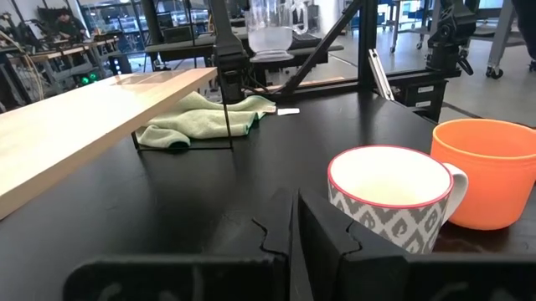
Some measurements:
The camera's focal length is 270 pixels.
How far must I push the gripper forward so the fingertips line up with the cup at (397, 191)? Give it in metres. A rough figure will do.
=> 0.06
Robot, how far forward along the approach axis is the orange mug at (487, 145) from your fingertips? Give it in metres. A rough figure will do.
=> 0.17
In the left-right direction, how far is the orange mug from the fingers? Give it in metres. A rough figure will do. Positive means left.
=> -0.22
The cup at (397, 191) sideways from the fingers: how far? Give it in metres. A rough figure will do. Positive means left.
=> -0.07
